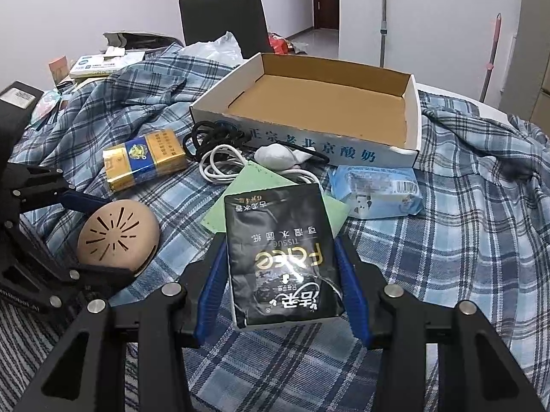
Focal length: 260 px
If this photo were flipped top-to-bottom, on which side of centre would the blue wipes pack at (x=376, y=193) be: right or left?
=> right
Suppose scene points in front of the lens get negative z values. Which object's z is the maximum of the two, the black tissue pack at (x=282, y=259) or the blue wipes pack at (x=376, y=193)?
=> the black tissue pack
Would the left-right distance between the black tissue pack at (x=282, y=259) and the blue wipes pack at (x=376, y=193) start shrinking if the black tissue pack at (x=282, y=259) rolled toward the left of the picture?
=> no
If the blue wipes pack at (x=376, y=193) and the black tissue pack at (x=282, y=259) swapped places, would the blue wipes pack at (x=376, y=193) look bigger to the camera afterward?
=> yes
